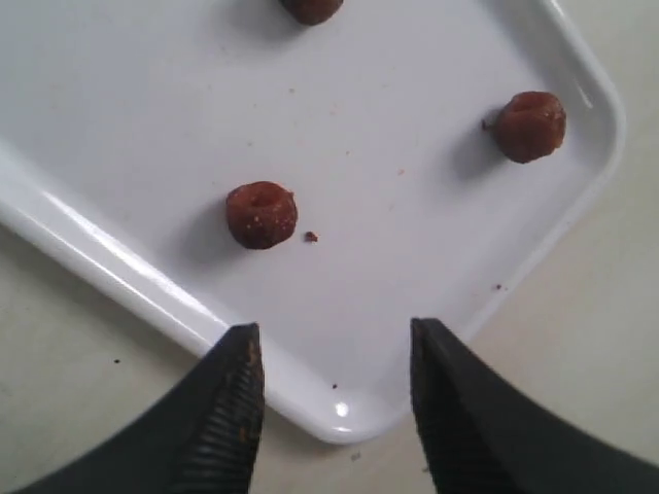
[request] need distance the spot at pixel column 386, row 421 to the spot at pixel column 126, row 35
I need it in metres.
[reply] 0.185 metres
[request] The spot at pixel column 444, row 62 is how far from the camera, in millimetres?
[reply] 200 millimetres
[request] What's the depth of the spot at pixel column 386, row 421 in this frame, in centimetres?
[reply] 22.7 centimetres
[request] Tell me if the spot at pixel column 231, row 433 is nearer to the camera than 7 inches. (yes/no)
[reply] yes
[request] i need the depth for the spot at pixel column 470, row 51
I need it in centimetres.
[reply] 20.2 centimetres
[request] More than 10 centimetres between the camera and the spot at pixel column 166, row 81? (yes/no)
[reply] yes
